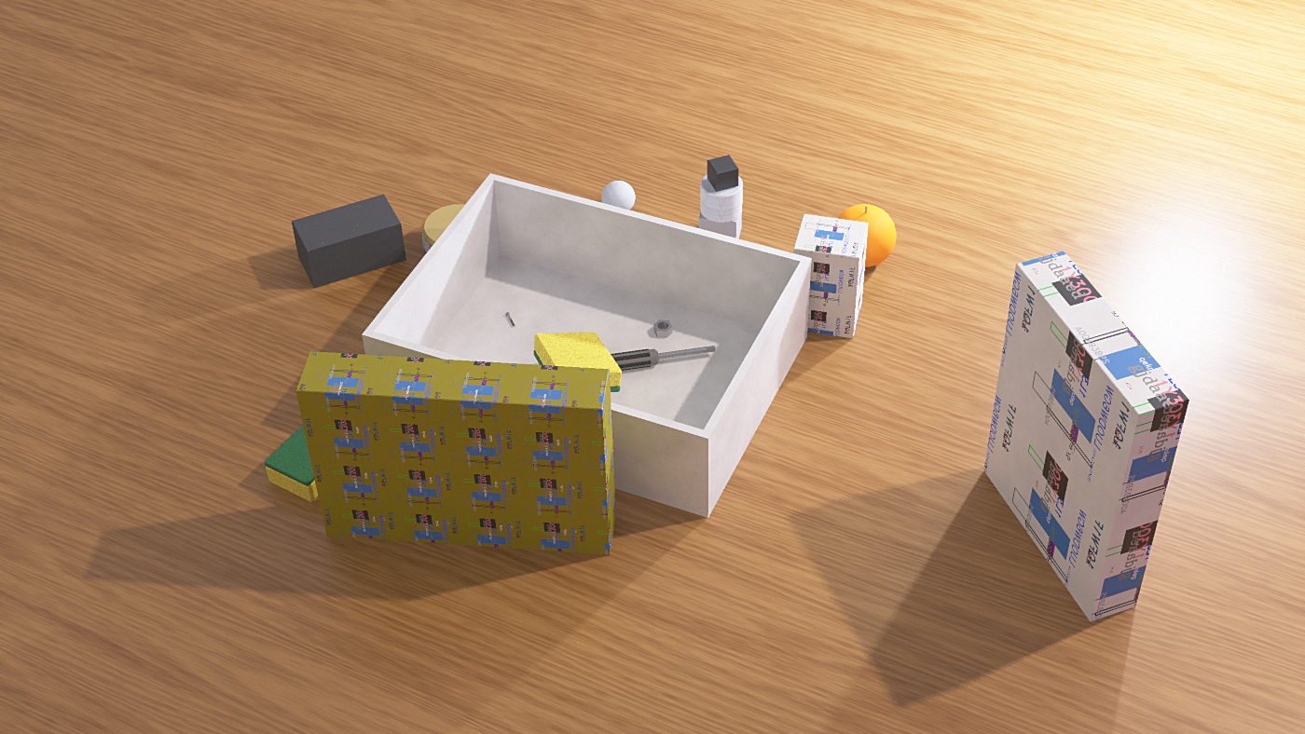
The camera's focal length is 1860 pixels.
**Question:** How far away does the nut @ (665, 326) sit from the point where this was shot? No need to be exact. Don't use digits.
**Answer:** two hundred fifteen centimetres

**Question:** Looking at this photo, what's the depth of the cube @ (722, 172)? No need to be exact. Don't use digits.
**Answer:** two hundred eighteen centimetres

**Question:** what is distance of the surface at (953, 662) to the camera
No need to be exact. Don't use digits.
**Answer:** one hundred eighty-one centimetres

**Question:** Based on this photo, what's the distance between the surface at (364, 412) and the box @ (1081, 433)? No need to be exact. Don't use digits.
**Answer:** sixty-nine centimetres

